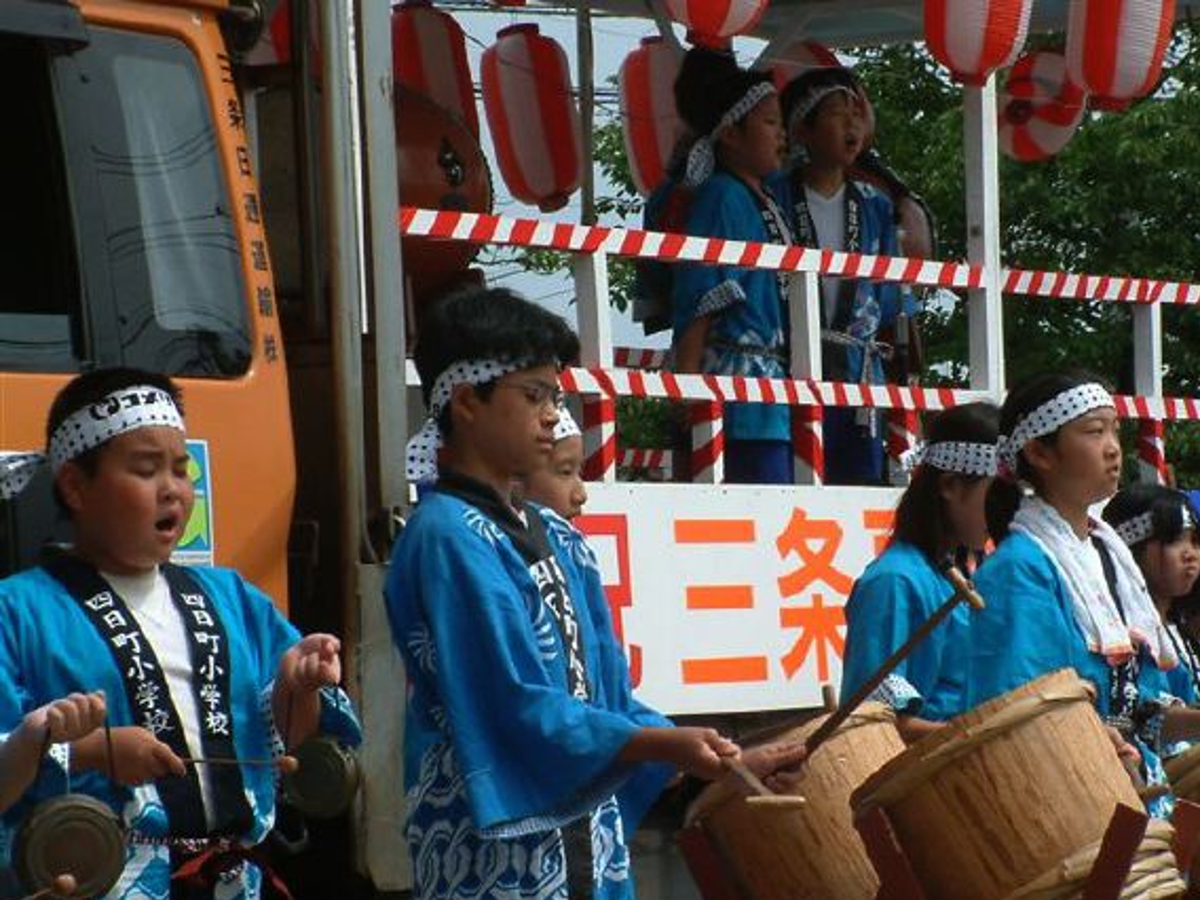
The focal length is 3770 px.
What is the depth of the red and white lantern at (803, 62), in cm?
1530.7
